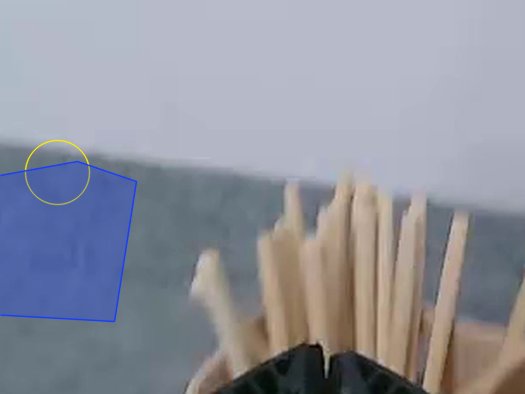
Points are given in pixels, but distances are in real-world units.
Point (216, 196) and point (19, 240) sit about 11 cm from each other.
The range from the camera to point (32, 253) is 45 cm.
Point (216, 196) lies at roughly 48 cm from the camera.
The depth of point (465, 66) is 43 cm.
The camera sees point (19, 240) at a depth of 46 cm.
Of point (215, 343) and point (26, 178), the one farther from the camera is point (26, 178).
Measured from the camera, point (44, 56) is 49 cm away.
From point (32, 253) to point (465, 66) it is 26 cm.
